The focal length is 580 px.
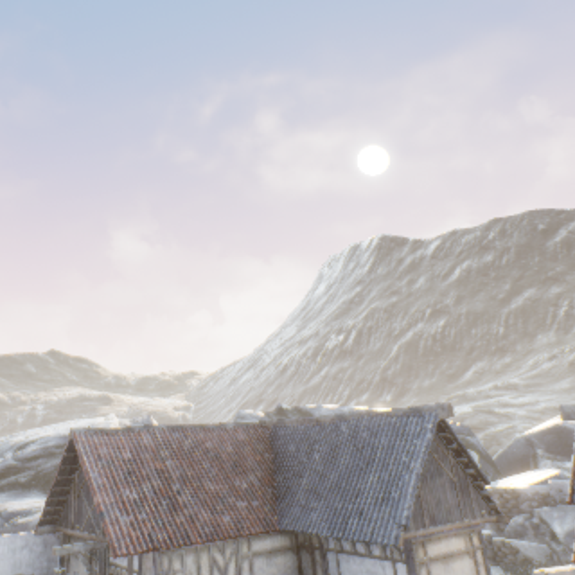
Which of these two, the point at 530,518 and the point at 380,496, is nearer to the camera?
the point at 380,496

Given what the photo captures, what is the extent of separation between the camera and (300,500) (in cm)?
1882

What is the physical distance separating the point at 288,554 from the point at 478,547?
17.2 feet

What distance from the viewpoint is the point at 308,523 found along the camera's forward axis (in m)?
17.9

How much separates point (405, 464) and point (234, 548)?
5.35 m

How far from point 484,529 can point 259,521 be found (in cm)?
1513

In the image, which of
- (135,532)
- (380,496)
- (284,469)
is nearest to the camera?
(135,532)

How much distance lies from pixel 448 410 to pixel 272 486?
20.9 feet

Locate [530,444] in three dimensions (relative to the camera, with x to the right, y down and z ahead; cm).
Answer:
(1336, 875, 3850)

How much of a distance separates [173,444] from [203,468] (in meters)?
1.23

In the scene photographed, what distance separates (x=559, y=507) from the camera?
89.0 ft

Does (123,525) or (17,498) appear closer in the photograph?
(123,525)

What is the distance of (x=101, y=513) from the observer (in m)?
15.8

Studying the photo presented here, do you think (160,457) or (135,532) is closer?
(135,532)

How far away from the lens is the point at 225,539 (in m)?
17.3

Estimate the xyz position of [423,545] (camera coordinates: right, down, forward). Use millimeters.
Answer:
(3103, 6391, 16685)

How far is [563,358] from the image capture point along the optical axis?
84.4 m

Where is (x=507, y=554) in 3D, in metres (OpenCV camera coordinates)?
(8.60, 10.87, 28.27)

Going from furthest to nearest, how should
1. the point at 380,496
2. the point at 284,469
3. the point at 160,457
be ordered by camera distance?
the point at 284,469 → the point at 160,457 → the point at 380,496

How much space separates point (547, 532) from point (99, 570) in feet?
60.9

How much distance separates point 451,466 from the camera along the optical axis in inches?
721

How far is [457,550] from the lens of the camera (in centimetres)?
1749

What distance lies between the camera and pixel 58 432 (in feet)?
119
